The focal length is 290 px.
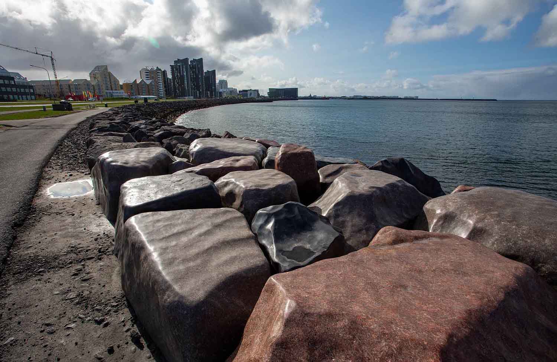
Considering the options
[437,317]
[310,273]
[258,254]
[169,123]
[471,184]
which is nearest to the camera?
[437,317]

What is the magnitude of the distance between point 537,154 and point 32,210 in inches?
960

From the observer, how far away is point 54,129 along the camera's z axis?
1576 centimetres

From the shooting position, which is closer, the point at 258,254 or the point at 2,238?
the point at 258,254

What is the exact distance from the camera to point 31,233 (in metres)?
4.04

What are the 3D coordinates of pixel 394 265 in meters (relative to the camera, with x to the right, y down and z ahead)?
(0.84, 0.61, 2.13)

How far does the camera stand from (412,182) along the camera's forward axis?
6.85m

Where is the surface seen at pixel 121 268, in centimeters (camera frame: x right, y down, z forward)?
(-158, 88, 296)

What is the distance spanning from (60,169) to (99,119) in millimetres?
12900

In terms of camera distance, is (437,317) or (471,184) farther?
(471,184)

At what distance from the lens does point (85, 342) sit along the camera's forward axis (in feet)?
7.77

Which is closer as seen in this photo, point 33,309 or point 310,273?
point 310,273

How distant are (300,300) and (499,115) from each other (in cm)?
7619

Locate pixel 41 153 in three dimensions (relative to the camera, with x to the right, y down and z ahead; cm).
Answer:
(-755, -87, 936)

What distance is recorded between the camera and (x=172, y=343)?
6.70 feet

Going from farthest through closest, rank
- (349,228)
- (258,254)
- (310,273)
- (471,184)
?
(471,184)
(349,228)
(258,254)
(310,273)

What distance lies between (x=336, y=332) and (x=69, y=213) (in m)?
4.97

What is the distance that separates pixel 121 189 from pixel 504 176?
15722 millimetres

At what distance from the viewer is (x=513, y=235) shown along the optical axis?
9.09 ft

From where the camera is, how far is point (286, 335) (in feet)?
4.94

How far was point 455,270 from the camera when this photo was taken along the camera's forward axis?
2086 millimetres

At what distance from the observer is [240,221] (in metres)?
3.03

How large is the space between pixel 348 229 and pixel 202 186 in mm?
1848
